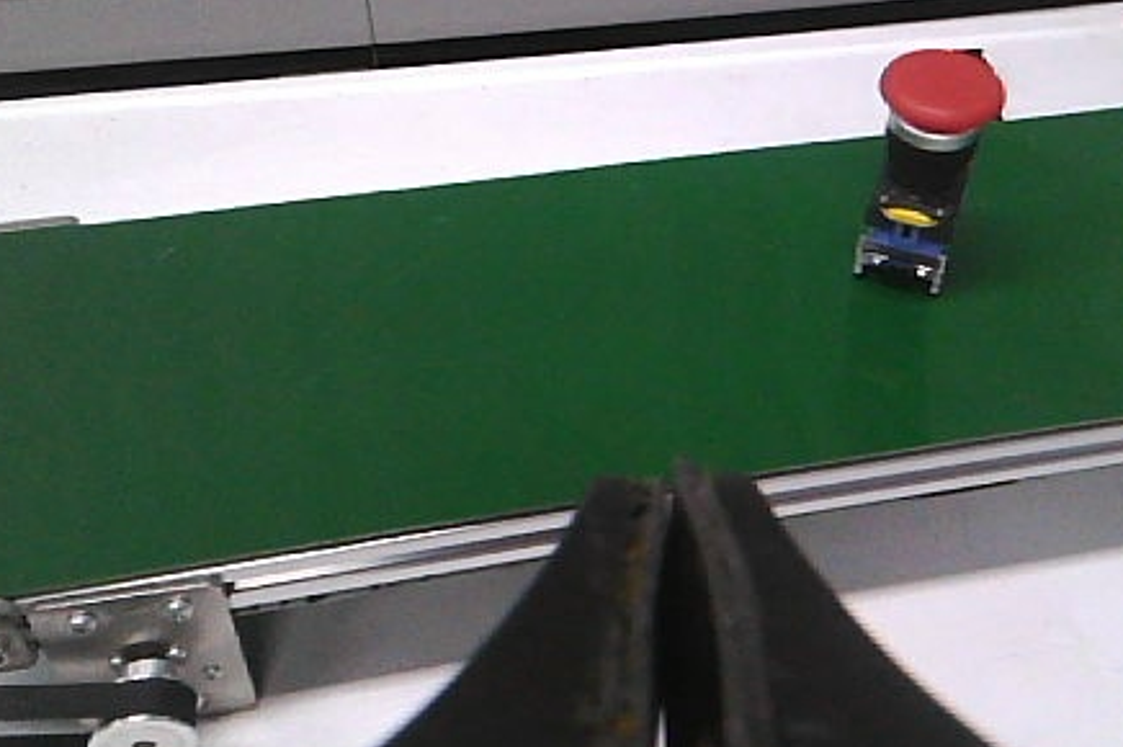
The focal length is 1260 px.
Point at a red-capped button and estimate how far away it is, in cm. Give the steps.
Location: (943, 94)
Opposite edges: (882, 91), (1003, 91)
Apparent span = 1003 - 882 = 121 px
Actual span ≈ 3.5 cm
Depth = focal length · actual span / apparent span = 1260 · 3.5 / 121 = 36.4 cm
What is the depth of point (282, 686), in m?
0.390
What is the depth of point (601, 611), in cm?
9.0
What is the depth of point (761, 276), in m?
0.430
